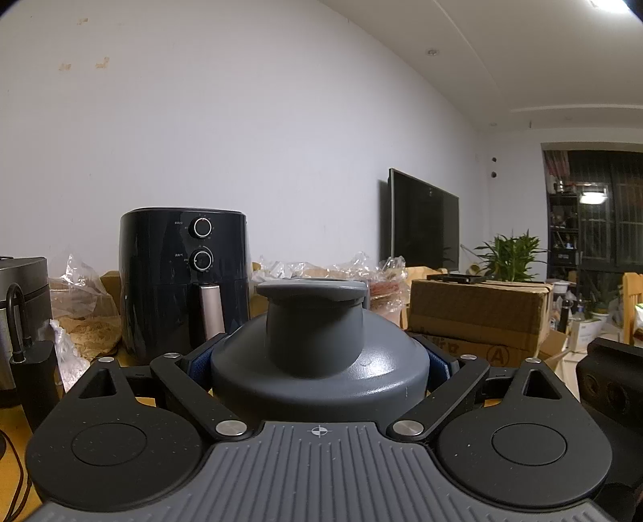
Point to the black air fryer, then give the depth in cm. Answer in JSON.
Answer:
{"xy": [183, 281], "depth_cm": 46.8}

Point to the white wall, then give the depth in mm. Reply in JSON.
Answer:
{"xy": [240, 140], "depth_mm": 1003}

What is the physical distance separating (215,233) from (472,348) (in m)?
0.473

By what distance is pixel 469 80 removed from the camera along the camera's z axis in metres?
1.906

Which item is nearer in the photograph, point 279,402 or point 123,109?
point 279,402

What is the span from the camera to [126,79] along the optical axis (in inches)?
26.44

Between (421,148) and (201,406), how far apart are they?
7.141 ft

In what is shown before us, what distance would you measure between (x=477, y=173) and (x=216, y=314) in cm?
316.3

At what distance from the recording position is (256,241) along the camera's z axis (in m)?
1.086

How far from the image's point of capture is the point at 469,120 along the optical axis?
2.578 meters

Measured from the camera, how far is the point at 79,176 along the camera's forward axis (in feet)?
2.073

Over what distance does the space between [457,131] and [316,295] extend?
296.9 centimetres

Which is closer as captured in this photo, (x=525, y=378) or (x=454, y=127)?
(x=525, y=378)

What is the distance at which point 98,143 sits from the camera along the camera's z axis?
65.6 cm

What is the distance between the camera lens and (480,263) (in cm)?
253.6

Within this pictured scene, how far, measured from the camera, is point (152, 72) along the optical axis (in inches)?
28.60

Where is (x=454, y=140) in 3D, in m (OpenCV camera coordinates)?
(1.220, -1.180, 2.325)

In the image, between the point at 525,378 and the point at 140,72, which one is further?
the point at 140,72

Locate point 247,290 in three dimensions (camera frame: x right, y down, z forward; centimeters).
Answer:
(-15.1, 4.1, 61.8)
